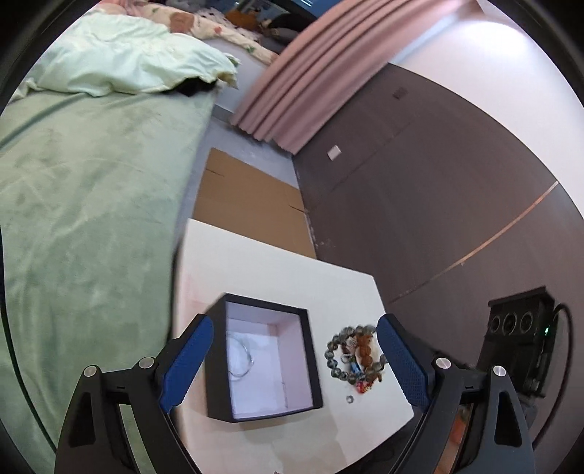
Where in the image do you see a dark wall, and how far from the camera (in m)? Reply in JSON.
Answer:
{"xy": [420, 190], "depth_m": 0.839}

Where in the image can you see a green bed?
(84, 204)

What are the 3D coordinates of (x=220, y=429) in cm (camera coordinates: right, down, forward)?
(-7.2, 17.3, 16.2)

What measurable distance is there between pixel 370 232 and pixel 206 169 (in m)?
0.882

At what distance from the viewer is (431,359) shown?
0.225 ft

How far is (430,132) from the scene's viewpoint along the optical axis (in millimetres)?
828

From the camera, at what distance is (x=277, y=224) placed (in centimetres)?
118.4

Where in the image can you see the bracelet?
(341,361)

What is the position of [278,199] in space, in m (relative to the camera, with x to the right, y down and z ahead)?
(-0.092, -0.321, 1.319)

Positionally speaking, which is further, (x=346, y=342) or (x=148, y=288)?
(x=346, y=342)

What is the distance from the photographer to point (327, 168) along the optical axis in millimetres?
1377

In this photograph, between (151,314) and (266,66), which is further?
(266,66)

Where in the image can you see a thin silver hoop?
[243, 359]

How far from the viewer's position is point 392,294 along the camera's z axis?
2.748 feet

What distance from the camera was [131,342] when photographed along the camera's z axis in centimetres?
16.0

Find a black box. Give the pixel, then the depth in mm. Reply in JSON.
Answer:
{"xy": [219, 328], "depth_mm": 183}

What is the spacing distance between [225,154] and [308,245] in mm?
751

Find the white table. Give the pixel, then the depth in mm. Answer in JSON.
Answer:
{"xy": [256, 263], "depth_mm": 322}

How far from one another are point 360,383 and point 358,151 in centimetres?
123.3

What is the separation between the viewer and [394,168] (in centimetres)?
96.7

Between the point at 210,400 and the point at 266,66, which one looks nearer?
the point at 210,400

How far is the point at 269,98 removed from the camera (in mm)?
1252

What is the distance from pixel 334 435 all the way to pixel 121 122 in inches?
24.34
